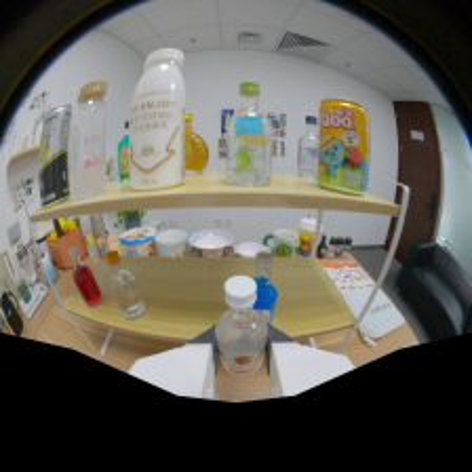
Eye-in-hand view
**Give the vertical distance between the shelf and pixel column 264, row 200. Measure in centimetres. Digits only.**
16.5

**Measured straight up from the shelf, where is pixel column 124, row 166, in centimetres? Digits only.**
19.5

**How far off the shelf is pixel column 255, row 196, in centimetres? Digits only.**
16.7

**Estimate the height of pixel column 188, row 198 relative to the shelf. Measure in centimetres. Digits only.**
16.6

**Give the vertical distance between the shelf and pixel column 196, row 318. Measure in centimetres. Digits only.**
0.0

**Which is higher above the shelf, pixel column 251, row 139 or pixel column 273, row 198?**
pixel column 251, row 139

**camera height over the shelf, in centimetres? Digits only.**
19.4

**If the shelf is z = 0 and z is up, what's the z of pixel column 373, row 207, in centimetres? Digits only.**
16.5

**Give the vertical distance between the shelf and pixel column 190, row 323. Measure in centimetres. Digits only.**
0.0

